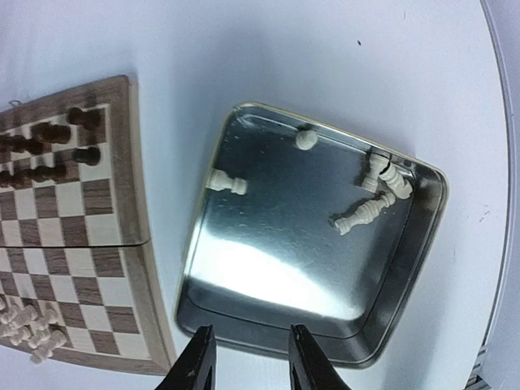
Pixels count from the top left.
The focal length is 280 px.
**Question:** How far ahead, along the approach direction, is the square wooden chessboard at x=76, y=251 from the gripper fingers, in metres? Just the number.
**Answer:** 0.113

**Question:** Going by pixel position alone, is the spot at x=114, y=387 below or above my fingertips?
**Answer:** below

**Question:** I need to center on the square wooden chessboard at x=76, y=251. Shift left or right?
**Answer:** left

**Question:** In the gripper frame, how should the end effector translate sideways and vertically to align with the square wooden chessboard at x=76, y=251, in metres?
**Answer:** left by 0.160, down by 0.054

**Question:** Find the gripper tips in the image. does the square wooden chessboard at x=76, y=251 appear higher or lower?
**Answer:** higher

